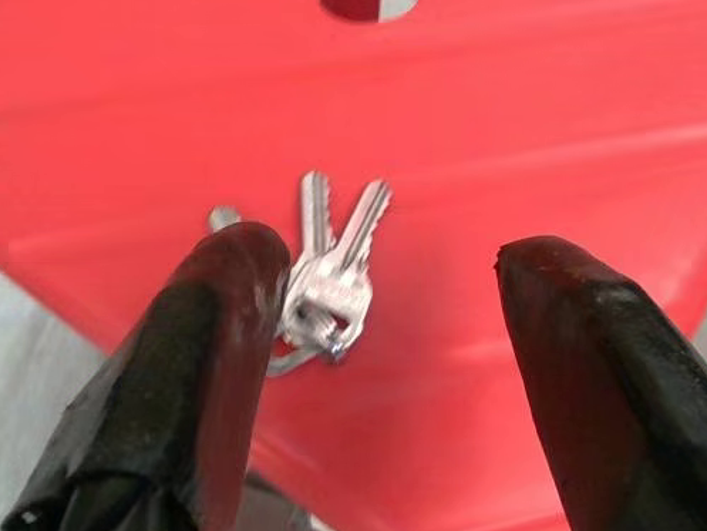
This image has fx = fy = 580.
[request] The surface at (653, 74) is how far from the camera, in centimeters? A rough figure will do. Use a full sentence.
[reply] Seen from the camera, the surface at (653, 74) lies at a depth of 16 centimeters.
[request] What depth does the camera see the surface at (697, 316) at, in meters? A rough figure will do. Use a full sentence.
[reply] Measured from the camera, the surface at (697, 316) is 0.14 meters away.
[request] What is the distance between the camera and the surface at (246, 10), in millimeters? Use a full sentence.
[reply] The estimated depth of the surface at (246, 10) from the camera is 173 millimeters.
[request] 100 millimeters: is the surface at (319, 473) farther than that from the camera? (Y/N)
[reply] Y
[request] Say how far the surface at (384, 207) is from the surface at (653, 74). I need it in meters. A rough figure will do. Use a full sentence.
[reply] Measured point to point, the surface at (384, 207) and the surface at (653, 74) are 0.09 meters apart.
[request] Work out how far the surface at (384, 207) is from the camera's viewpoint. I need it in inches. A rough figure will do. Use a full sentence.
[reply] The distance from the camera to the surface at (384, 207) is 6 inches.
